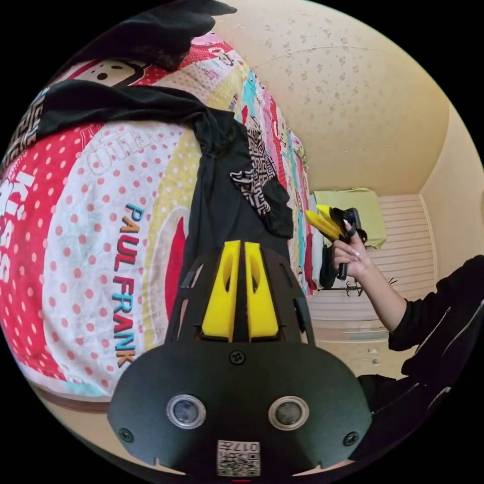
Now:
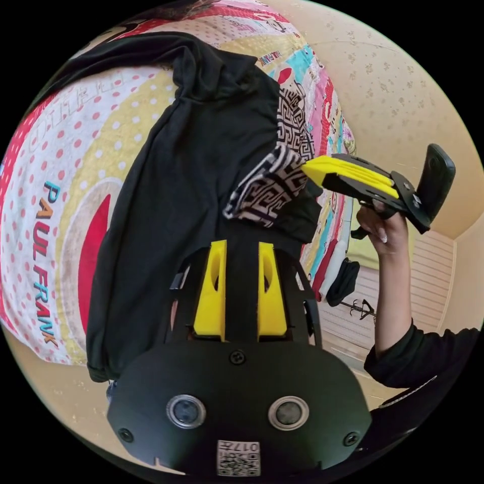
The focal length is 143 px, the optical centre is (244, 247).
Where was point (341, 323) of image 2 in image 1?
[343, 308]
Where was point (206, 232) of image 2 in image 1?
[236, 237]
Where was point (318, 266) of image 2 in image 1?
[304, 258]
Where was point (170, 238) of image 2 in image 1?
[221, 242]
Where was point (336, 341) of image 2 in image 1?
[344, 324]
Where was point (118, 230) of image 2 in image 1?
[194, 239]
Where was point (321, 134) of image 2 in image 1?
[276, 153]
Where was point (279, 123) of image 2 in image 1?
[252, 157]
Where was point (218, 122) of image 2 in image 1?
[224, 167]
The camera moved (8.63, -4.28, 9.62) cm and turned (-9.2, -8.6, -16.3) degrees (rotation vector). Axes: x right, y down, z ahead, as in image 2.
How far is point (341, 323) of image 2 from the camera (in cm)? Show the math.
Same point in image 1: (343, 308)
Lens distortion: too large to triangulate
Depth: about 184.6 cm
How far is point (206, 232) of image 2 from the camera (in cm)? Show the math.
Same point in image 1: (236, 237)
Lens distortion: small
Without the rotation = (236, 237) rotated by (9.2, 8.6, 16.3) degrees = (264, 215)
Shift in x = 264 - 206 = 58 px
Pixels from centre = 264 - 244 = 20 px
Depth = (focal length * move right - pixels from centre * move ahead) / shift = (143 * 8.63 - 20 * 9.62) / 58 = (1234.09 - 192.4) / 58 = 1041.69 / 58 = 18.0 cm
